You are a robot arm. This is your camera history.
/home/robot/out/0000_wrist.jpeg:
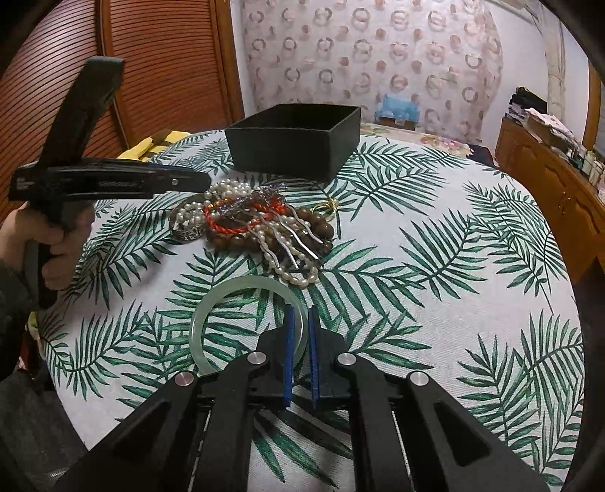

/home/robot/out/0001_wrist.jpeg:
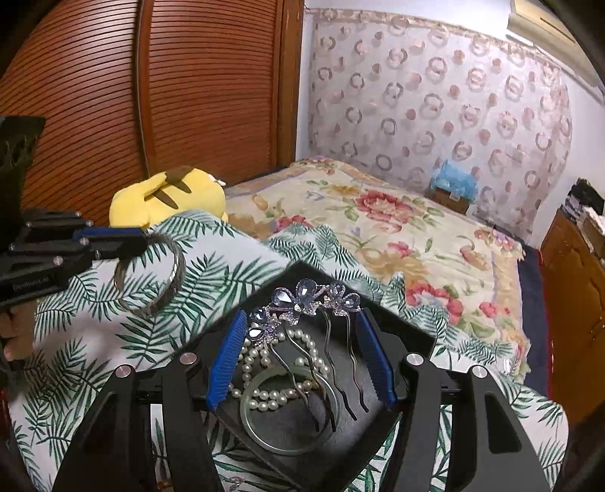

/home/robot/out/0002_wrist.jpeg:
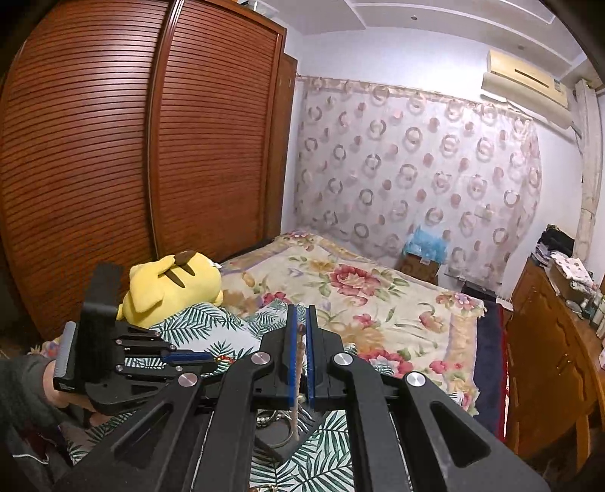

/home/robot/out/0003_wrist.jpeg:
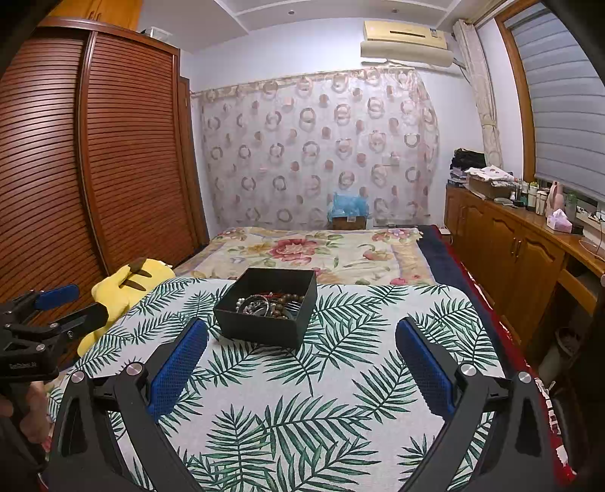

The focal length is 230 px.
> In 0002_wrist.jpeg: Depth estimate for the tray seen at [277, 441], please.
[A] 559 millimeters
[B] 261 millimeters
[B]
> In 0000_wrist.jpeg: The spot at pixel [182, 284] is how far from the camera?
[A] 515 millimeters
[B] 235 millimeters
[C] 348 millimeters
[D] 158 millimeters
[D]
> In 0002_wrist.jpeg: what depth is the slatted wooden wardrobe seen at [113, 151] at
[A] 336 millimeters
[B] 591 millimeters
[B]
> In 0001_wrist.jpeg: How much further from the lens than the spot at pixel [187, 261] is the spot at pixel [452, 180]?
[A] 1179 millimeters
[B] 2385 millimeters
[A]
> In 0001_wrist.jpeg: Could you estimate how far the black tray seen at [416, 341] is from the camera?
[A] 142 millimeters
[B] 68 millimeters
[A]
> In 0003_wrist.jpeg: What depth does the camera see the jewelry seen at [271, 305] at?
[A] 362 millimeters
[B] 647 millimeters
[A]
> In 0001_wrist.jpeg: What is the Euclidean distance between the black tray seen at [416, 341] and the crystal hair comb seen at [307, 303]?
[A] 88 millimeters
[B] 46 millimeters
[A]
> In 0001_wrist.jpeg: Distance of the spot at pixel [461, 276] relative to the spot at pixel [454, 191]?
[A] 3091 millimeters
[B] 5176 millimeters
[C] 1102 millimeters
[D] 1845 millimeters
[C]
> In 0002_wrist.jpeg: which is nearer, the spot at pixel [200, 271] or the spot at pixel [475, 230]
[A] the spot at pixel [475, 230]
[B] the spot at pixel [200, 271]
[B]
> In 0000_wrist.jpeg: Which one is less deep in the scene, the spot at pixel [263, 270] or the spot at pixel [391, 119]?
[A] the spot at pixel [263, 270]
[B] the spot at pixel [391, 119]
[A]
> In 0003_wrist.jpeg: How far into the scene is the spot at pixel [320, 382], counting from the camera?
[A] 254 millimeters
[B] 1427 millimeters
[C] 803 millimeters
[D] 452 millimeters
[A]
